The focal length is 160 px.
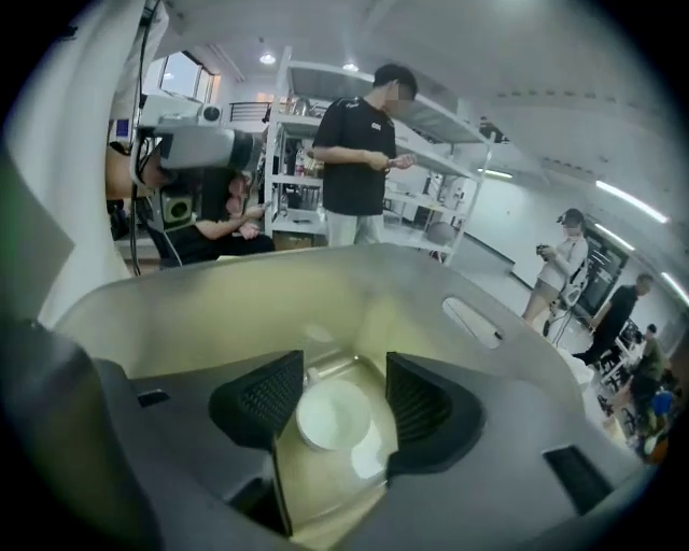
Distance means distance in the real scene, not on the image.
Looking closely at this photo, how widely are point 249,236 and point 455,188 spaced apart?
1998mm

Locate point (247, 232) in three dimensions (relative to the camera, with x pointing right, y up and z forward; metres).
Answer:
(-0.641, 0.256, 0.981)

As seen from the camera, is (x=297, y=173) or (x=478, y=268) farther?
(x=478, y=268)

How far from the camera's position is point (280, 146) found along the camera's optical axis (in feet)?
4.269

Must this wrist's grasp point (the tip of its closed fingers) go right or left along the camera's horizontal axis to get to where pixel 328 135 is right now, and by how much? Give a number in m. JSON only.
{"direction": "left", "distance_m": 0.068}

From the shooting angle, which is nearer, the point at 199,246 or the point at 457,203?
the point at 199,246

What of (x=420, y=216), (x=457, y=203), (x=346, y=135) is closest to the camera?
(x=346, y=135)

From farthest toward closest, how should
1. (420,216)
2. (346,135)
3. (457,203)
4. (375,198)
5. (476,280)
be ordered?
1. (420,216)
2. (476,280)
3. (457,203)
4. (375,198)
5. (346,135)

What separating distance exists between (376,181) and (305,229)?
68.7cm

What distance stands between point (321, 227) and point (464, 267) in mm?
3279

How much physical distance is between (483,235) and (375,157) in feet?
18.430

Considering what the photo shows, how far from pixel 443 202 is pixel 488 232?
4351 millimetres

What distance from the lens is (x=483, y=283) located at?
2617mm

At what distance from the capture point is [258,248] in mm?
1085

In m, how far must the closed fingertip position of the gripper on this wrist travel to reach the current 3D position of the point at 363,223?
1.053

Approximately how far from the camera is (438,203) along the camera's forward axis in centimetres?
145.4

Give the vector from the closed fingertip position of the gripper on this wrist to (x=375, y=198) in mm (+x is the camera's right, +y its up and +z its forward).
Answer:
(216, 515, 860)

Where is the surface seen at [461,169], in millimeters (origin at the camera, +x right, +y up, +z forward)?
(1181, 1008, 1229)

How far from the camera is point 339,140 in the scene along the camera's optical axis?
77.8cm

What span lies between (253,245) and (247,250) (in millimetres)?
60

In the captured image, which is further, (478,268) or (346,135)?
(478,268)

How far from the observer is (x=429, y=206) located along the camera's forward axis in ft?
4.536

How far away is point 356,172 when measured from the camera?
846 mm

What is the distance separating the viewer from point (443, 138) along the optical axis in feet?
4.783

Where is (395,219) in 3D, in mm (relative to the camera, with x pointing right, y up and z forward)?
(735, 716, 2105)

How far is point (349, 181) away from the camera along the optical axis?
0.871 metres
